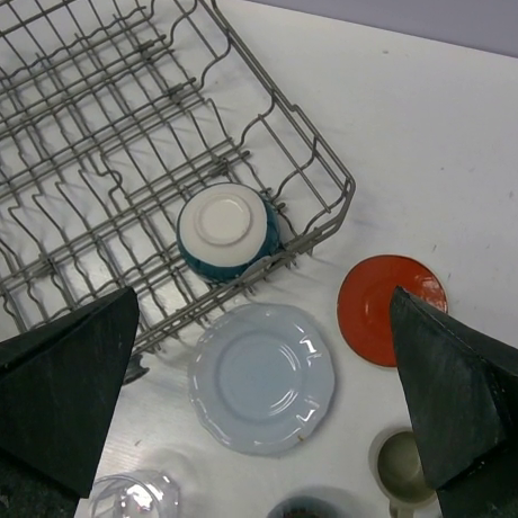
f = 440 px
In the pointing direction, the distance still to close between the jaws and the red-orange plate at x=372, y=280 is 20.1 cm.
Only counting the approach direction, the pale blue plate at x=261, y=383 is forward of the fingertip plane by 10.3 cm.
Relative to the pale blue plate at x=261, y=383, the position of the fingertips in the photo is higher.
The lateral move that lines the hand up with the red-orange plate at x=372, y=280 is 10.8 cm to the right.
